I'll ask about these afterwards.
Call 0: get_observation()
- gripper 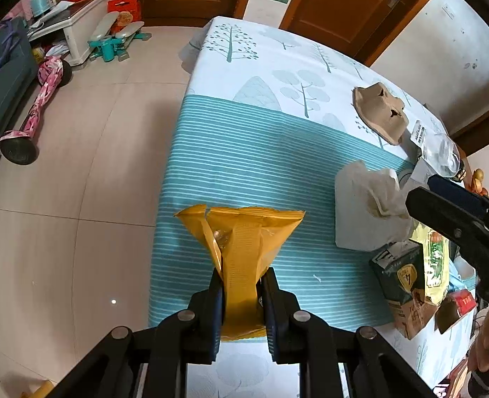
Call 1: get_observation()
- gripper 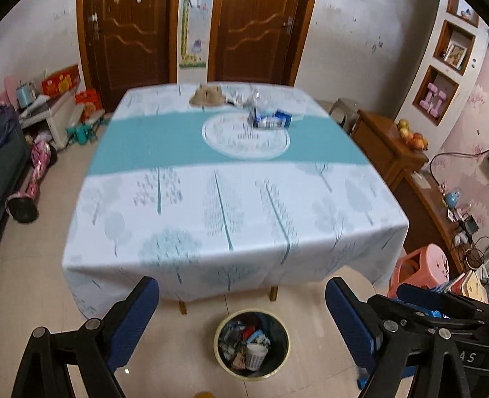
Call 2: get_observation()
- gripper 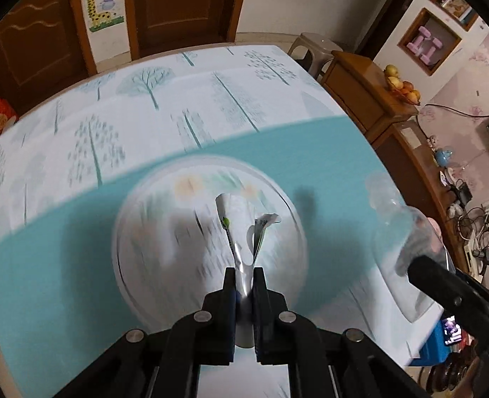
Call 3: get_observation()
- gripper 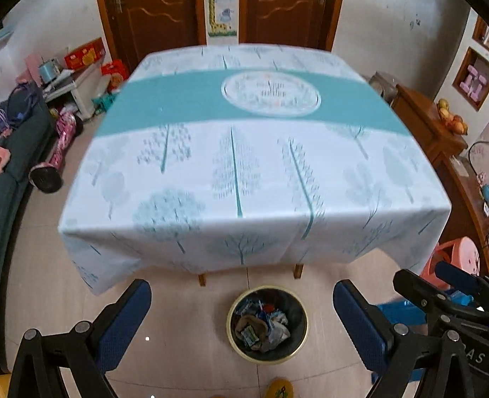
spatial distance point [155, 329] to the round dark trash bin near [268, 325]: 446 millimetres
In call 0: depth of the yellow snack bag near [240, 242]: 103 millimetres
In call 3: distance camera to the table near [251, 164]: 287 millimetres
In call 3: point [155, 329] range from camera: 693 millimetres
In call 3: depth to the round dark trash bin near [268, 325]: 613 millimetres
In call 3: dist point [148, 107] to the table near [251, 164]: 256 millimetres
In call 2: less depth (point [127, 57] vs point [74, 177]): point [74, 177]
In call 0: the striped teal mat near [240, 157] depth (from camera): 194 millimetres
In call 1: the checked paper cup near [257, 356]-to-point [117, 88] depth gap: 1185 millimetres
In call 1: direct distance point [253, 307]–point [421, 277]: 831 millimetres
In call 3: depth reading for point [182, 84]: 420 millimetres
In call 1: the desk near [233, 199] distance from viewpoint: 353 millimetres
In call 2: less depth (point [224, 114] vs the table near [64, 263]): the table near [64, 263]
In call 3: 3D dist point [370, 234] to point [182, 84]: 468 millimetres
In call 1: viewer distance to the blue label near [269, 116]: 497 millimetres
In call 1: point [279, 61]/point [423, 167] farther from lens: point [279, 61]
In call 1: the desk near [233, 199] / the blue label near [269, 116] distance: 258 millimetres
